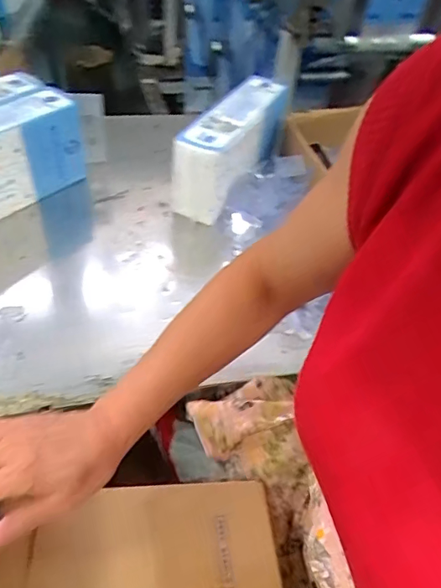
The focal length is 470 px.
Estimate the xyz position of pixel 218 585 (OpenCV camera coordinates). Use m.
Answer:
(-0.002, 0.307, 0.493)

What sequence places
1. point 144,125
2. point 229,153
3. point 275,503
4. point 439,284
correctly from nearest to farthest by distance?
point 439,284
point 275,503
point 229,153
point 144,125

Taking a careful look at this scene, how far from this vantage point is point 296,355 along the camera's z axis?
26.73 inches

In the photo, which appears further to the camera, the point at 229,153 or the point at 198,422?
the point at 229,153

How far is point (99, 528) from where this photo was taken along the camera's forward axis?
514 millimetres

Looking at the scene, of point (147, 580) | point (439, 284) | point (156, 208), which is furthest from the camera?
point (156, 208)

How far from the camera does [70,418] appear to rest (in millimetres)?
412

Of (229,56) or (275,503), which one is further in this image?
(229,56)

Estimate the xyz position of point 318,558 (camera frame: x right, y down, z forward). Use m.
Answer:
(0.079, 0.214, 0.379)

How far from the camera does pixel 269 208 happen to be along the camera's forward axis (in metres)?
0.83

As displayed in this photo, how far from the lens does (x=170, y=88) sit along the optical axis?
2287mm

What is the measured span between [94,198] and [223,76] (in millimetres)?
1820

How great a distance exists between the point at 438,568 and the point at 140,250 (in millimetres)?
711

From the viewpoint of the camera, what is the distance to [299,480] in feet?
2.06

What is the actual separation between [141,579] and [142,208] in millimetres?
606

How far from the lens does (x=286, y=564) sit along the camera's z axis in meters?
0.65

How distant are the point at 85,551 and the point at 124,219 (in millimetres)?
543

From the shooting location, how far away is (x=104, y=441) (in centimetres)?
39.5

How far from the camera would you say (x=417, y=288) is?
225 millimetres

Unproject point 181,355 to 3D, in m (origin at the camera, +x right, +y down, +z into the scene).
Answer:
(-0.036, 0.057, 0.429)

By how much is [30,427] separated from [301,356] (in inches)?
15.73

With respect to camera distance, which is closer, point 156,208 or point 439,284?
point 439,284

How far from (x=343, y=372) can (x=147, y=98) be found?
2200 millimetres
